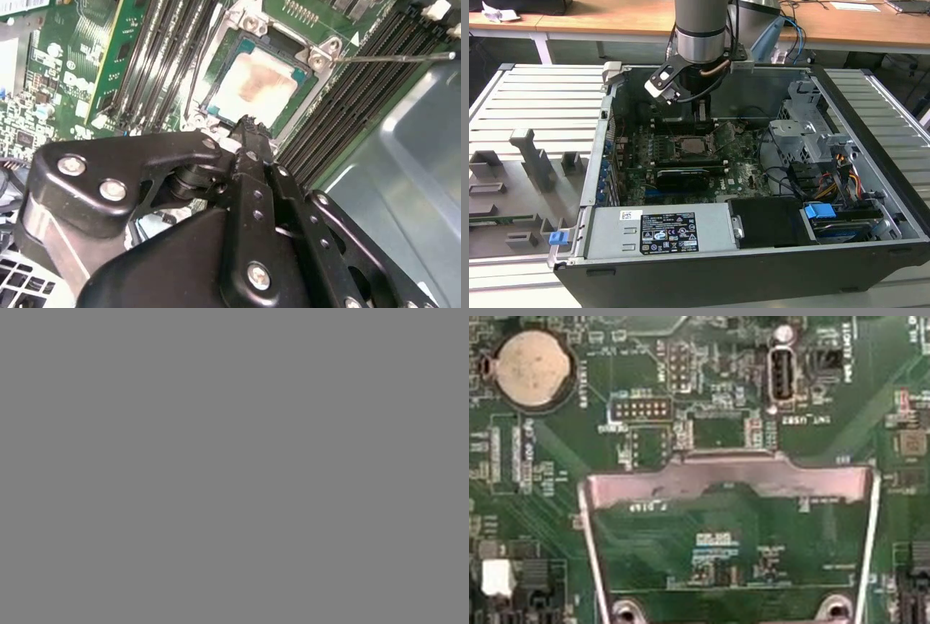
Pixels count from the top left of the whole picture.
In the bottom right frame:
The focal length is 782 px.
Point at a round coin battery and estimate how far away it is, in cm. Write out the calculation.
Location: (533, 371)
Opposite edges: (505, 340), (564, 400)
Size in pixels = √((564 − 505)² + (400 − 340)²) = 84 px
Real size ≈ 2.2 cm
Distance from the camera = focal length × real size ÷ size in pixels = 782 × 2.2 ÷ 84 = 20.5 cm
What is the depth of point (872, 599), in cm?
20.4
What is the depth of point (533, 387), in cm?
20.3
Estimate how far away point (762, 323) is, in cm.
20.9
